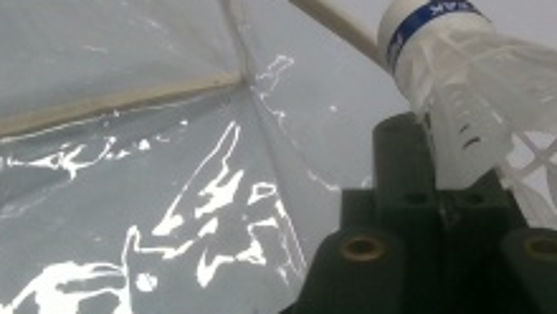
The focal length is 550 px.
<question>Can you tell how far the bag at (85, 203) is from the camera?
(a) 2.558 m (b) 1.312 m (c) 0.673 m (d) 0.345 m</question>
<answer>(d) 0.345 m</answer>
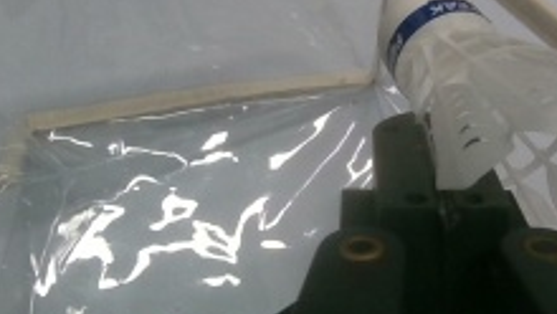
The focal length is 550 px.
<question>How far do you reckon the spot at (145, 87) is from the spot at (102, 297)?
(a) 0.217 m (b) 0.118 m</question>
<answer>(b) 0.118 m</answer>
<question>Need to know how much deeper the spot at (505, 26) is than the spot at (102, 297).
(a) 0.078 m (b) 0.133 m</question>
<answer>(a) 0.078 m</answer>
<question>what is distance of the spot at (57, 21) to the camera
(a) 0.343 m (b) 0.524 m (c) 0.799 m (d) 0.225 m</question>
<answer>(a) 0.343 m</answer>
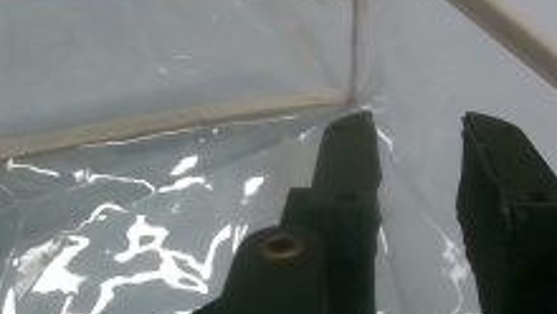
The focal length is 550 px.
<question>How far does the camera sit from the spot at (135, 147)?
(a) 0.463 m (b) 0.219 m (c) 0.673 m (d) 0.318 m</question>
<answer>(d) 0.318 m</answer>
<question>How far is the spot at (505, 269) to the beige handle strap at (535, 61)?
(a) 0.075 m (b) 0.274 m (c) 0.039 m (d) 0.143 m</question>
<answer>(a) 0.075 m</answer>
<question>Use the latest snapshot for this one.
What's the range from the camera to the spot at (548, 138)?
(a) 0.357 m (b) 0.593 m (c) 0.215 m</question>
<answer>(a) 0.357 m</answer>
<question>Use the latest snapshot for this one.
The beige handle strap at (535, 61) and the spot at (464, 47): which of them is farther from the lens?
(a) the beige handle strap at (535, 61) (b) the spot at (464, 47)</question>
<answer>(b) the spot at (464, 47)</answer>
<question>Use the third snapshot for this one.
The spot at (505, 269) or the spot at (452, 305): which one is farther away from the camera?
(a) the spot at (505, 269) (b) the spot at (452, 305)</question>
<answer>(b) the spot at (452, 305)</answer>
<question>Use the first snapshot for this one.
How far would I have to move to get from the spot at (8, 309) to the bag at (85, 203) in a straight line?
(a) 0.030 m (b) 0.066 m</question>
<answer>(b) 0.066 m</answer>
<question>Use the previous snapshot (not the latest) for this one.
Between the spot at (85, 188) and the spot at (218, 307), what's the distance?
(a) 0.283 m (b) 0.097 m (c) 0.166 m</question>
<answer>(b) 0.097 m</answer>
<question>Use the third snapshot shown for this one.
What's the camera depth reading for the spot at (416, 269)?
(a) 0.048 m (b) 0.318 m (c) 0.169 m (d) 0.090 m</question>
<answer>(b) 0.318 m</answer>
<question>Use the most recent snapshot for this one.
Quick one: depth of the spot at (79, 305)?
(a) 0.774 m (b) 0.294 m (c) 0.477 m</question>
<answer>(b) 0.294 m</answer>
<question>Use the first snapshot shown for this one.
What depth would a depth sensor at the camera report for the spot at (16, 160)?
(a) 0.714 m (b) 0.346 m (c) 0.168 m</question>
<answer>(b) 0.346 m</answer>
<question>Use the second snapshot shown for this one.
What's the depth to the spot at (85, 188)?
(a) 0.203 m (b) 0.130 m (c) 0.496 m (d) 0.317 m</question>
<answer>(d) 0.317 m</answer>
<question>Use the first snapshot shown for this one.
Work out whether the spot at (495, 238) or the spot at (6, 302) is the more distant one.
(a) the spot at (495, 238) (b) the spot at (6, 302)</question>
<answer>(b) the spot at (6, 302)</answer>
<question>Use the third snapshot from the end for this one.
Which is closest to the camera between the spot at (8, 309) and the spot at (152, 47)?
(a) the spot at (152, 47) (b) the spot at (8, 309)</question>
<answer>(b) the spot at (8, 309)</answer>
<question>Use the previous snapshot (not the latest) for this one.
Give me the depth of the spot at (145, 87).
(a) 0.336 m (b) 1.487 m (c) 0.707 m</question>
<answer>(a) 0.336 m</answer>
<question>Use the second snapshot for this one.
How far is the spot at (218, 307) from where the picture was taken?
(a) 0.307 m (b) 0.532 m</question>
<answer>(a) 0.307 m</answer>
